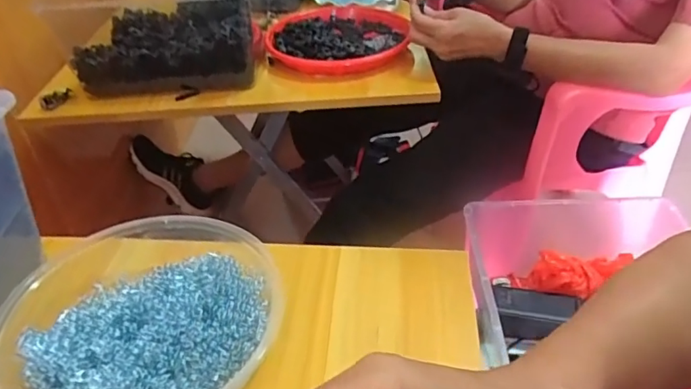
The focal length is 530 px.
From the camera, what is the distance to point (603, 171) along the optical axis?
86.7 centimetres

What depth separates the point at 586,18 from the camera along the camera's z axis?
0.81 metres

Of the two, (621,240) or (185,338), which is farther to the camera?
(621,240)

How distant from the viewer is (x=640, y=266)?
1.099 feet

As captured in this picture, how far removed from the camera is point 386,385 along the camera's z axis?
0.20 meters

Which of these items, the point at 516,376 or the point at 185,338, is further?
the point at 185,338

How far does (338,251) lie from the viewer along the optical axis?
0.45 m

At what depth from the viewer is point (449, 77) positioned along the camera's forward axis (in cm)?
80.5

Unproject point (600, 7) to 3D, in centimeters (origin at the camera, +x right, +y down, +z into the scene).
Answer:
(38.2, -28.0, 79.6)

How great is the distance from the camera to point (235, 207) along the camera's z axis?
1.28m

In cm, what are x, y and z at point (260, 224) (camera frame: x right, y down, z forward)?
(-21.3, 7.5, 132.1)

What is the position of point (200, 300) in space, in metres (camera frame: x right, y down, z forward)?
(-0.098, 0.072, 0.359)

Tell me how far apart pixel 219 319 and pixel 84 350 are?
0.08m

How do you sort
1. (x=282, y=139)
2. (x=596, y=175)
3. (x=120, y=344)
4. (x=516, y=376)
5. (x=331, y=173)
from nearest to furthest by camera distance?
(x=516, y=376)
(x=120, y=344)
(x=596, y=175)
(x=282, y=139)
(x=331, y=173)

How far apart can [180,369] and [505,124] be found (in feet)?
2.29

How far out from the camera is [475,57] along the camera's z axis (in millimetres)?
748

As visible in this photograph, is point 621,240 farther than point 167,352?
Yes

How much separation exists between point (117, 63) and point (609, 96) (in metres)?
0.68

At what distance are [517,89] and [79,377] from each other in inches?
27.42

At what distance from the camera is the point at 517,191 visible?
85.7 centimetres

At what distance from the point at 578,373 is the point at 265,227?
1.12 m

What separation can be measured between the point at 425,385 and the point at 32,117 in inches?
29.69

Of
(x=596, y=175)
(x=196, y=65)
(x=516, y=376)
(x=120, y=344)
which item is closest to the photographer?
(x=516, y=376)
